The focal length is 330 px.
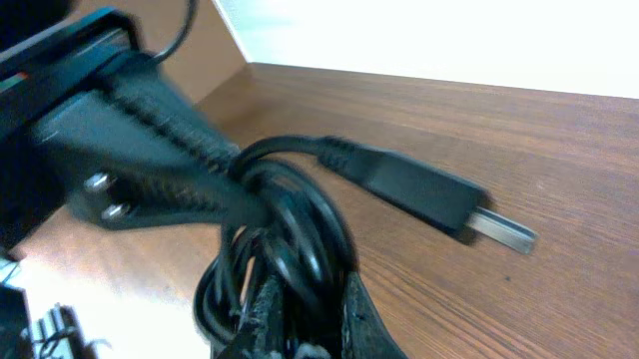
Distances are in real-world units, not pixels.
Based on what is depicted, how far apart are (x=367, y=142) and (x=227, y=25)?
27.40 inches

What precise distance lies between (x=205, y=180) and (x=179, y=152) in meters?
0.014

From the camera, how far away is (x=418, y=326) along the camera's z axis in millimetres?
346

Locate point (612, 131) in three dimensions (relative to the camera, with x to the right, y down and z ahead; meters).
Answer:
(0.391, -0.062, 0.424)

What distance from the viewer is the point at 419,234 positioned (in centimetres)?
42.1

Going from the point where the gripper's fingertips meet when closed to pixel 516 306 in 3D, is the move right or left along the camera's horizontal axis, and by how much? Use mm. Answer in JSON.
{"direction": "right", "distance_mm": 203}

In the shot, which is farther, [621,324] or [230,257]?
[621,324]

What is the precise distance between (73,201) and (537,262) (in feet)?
1.346

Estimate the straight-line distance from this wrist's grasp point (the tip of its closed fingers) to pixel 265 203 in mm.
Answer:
45

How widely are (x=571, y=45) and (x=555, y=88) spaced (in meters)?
0.072

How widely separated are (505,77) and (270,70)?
649 millimetres

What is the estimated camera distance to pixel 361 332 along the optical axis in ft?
0.203

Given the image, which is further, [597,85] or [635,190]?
[597,85]

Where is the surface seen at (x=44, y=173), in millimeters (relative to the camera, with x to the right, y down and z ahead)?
(-93, -2, 110)

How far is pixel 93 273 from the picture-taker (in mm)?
603

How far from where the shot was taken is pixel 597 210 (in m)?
0.363

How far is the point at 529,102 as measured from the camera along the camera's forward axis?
20.10 inches

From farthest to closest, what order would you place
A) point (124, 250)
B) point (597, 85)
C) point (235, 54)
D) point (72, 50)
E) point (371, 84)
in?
point (235, 54), point (371, 84), point (124, 250), point (597, 85), point (72, 50)

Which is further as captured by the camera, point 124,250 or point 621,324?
point 124,250

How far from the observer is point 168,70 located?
3.022 feet

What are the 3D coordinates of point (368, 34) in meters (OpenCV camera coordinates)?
(0.109, -0.301, 0.676)

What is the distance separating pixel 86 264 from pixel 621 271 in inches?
32.22

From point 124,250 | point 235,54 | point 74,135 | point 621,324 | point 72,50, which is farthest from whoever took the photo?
point 235,54

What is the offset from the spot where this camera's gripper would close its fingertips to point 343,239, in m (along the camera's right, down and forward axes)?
(0.009, -0.016, 0.007)

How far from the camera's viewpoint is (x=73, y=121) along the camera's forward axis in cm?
10.3

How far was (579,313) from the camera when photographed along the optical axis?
0.305 meters

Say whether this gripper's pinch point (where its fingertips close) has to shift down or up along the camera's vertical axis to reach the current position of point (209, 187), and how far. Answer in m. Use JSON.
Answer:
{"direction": "up", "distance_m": 0.031}
